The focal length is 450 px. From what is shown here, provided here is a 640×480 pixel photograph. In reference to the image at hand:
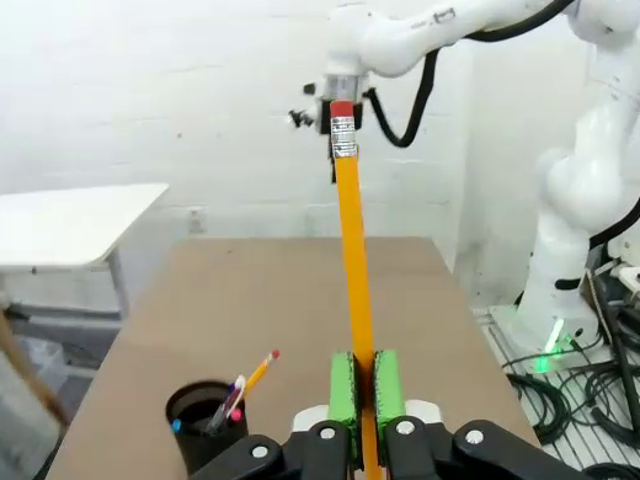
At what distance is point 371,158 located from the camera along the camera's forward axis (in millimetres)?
1851

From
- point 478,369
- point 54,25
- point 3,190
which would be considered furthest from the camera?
point 3,190

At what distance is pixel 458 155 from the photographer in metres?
1.82

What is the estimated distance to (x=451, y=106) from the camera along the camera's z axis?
1.75 meters

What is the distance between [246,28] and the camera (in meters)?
1.64

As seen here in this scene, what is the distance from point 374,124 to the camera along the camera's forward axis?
179.3 centimetres

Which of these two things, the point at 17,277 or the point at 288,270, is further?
the point at 17,277

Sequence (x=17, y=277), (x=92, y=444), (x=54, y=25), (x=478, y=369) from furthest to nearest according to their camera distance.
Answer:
1. (x=17, y=277)
2. (x=54, y=25)
3. (x=478, y=369)
4. (x=92, y=444)

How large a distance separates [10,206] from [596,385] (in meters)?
1.77

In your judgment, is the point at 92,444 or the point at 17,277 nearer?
the point at 92,444

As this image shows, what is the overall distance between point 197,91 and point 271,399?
151.6cm

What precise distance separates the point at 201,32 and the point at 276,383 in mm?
1544

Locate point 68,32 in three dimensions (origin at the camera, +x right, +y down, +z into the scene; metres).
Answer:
(-1.117, -0.916, 1.602)

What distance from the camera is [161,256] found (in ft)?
6.80

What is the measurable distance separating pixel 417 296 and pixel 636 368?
0.50 m

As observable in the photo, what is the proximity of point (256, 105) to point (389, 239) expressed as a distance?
1.03 meters

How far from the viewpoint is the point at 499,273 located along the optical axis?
200.1cm

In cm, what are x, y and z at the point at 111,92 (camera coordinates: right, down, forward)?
(-91.0, -64.1, 172.8)

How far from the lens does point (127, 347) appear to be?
645 mm

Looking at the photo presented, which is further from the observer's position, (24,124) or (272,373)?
(24,124)

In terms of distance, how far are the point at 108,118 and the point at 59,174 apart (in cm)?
39.0

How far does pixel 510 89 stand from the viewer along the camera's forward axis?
1.68m

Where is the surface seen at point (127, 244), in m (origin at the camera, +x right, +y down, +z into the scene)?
(-0.938, 0.015, 2.039)
